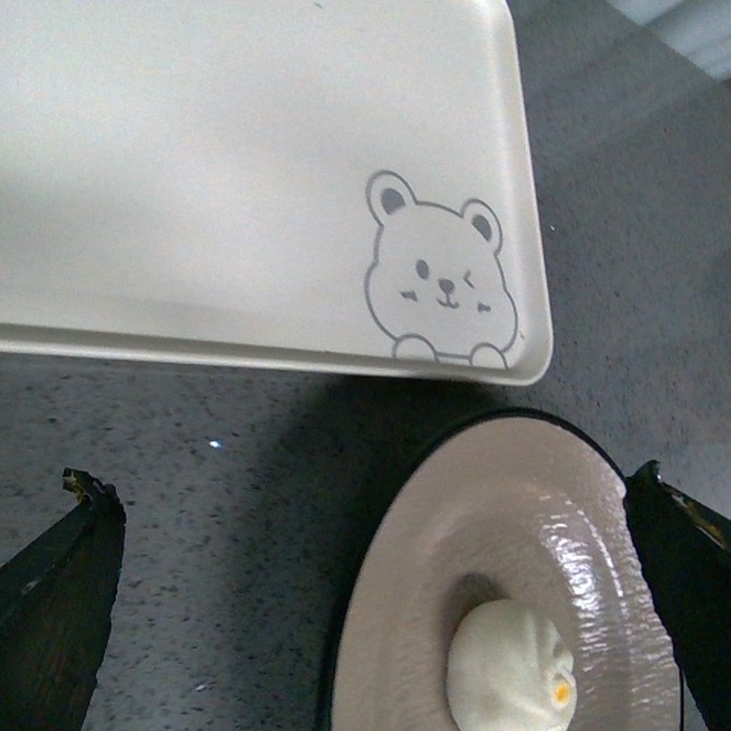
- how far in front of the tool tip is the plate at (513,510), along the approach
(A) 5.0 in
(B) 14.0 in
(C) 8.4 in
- A
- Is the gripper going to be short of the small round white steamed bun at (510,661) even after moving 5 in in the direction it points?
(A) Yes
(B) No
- B
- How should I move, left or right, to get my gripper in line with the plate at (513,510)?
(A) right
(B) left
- A
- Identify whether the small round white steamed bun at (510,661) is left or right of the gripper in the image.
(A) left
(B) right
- B
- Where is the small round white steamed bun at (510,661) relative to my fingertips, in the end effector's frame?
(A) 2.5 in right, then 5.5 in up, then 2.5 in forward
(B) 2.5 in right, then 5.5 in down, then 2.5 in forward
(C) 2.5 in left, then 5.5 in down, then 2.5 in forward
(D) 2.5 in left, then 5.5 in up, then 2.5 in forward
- B
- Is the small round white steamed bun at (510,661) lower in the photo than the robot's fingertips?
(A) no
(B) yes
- B
